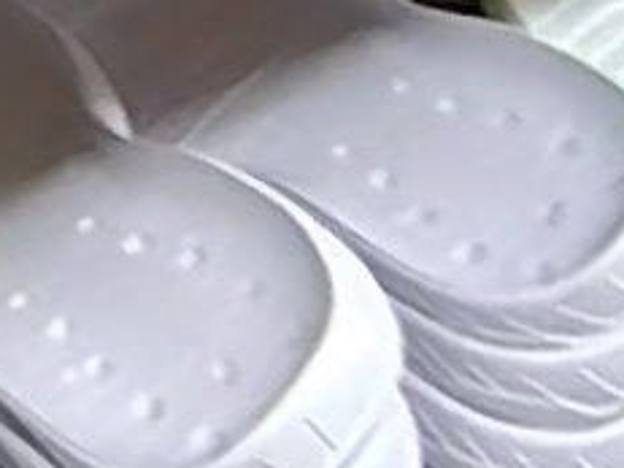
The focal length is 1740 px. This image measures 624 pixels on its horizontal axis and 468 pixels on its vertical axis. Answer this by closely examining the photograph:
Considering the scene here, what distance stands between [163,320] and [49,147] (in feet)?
0.307

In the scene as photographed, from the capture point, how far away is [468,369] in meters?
0.506

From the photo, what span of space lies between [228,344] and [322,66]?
0.169 metres

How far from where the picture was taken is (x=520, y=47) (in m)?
0.564

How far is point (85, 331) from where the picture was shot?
48.3 centimetres

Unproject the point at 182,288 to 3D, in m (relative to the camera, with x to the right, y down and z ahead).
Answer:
(-0.036, 0.015, 0.475)

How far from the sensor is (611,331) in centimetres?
49.3

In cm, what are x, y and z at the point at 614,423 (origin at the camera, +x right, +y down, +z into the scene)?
(8.7, 5.5, 50.8)

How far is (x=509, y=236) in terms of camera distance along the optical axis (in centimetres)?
52.2

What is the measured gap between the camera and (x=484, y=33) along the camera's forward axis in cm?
57.4

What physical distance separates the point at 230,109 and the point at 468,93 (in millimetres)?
87

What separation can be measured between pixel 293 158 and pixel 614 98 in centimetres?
10.9

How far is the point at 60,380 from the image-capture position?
1.558 ft

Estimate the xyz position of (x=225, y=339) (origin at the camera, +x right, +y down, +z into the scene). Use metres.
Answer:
(-0.023, 0.028, 0.457)

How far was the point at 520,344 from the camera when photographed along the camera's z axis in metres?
0.499

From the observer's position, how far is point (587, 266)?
0.481 meters
